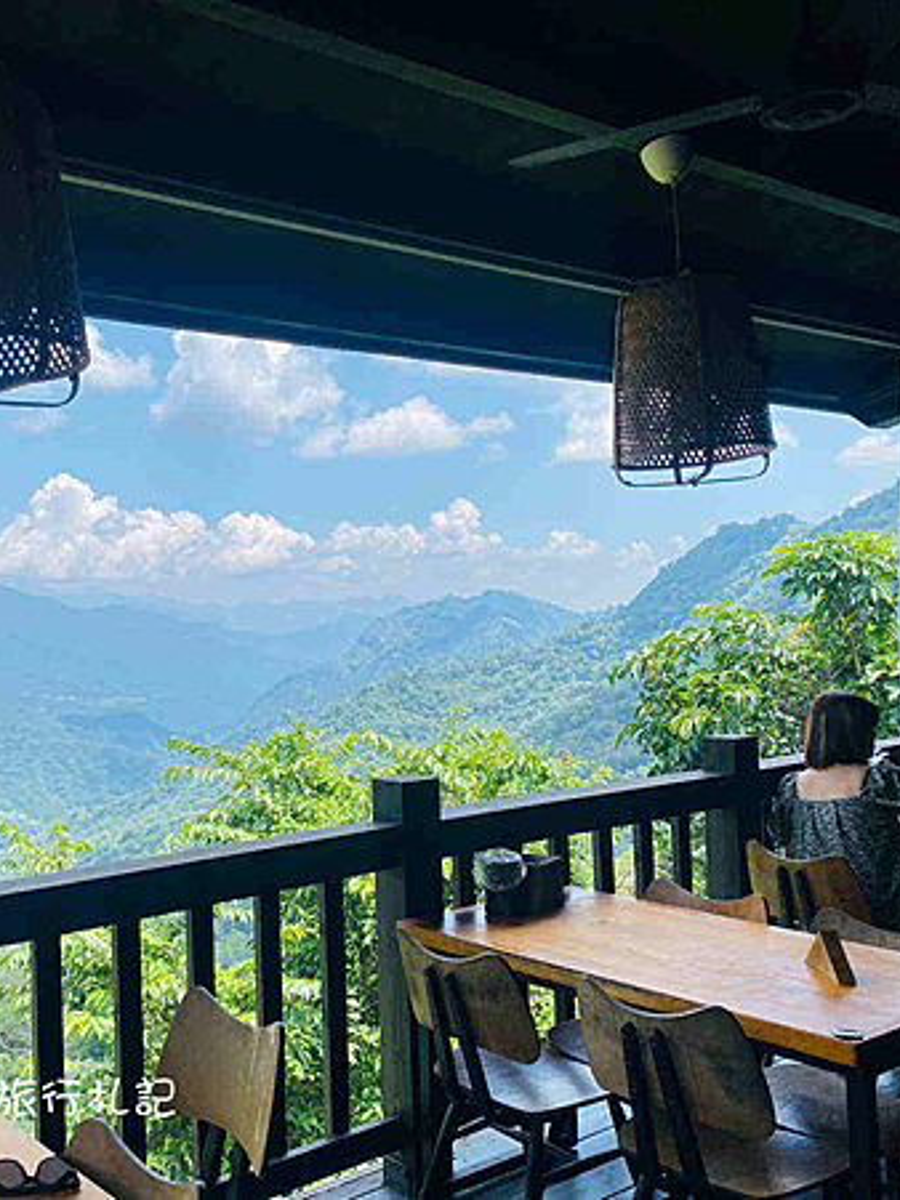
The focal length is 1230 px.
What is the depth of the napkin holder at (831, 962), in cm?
231.0
